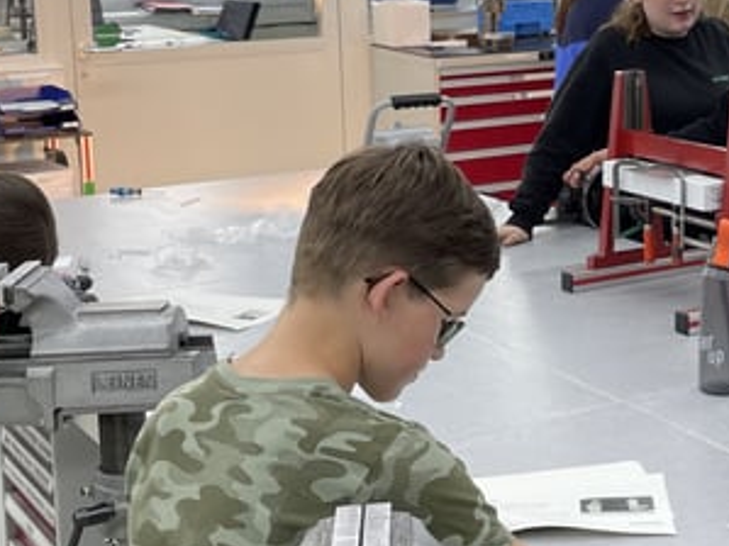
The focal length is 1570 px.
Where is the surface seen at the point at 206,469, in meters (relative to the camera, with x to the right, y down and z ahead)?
(-0.13, 0.15, 1.23)

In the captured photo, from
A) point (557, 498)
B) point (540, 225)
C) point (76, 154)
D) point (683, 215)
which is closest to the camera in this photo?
point (557, 498)

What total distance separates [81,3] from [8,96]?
0.77 m

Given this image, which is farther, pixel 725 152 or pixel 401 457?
pixel 725 152

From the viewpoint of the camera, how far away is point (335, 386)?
4.17 feet

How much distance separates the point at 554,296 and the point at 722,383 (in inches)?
27.1

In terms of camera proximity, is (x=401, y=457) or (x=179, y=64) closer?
(x=401, y=457)

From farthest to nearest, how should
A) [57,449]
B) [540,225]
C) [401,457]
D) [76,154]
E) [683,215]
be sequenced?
1. [76,154]
2. [540,225]
3. [683,215]
4. [57,449]
5. [401,457]

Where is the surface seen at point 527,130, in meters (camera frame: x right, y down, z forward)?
(0.67, -0.58, 6.50)

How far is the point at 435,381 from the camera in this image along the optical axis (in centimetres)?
249

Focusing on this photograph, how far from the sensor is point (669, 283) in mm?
3064

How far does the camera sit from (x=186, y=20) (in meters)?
6.39

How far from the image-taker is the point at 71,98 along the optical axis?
5.54 m

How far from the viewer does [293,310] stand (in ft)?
4.38

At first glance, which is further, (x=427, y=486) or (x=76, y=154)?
(x=76, y=154)

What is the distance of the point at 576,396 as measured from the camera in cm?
239

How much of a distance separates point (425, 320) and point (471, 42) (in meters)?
5.37

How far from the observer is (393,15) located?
6.46m

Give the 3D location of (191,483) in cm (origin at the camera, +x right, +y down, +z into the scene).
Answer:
(-14, 17, 123)

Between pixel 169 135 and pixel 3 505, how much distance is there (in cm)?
356

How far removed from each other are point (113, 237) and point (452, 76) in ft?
9.73

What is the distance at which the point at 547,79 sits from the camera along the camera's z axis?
21.5 feet

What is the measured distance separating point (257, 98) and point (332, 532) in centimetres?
549
